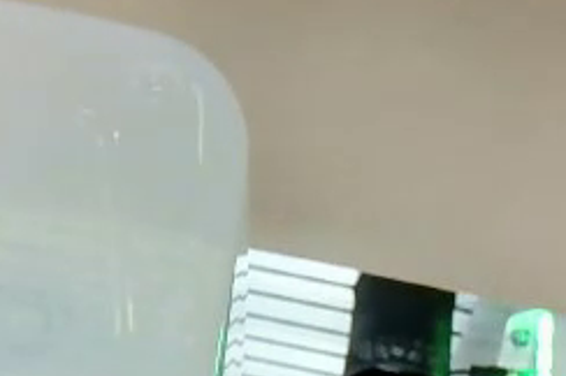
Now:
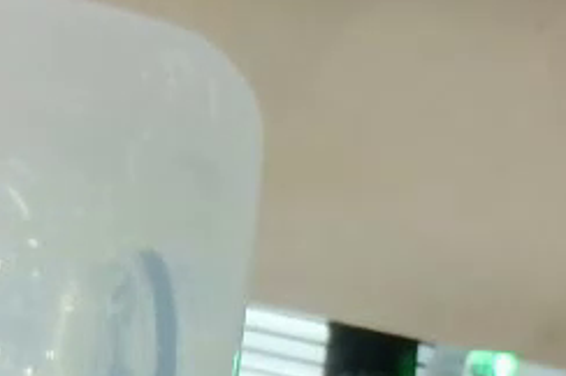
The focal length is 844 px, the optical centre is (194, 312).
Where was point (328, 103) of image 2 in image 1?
[349, 6]
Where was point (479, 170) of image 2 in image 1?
[524, 85]
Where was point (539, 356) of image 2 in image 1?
out of view
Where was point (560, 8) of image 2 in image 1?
out of view
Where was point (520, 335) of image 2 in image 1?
out of view
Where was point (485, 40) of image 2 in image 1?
out of view
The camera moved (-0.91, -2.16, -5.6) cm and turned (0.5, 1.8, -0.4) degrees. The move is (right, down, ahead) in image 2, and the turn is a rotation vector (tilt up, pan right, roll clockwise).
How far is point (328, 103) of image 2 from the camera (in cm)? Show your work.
Match in image 1: (349, 6)
Lens distortion: too large to triangulate
Estimated depth ≈ 36.8 cm
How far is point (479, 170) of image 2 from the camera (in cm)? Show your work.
Match in image 1: (524, 85)
Lens distortion: too large to triangulate
Estimated depth ≈ 37.6 cm
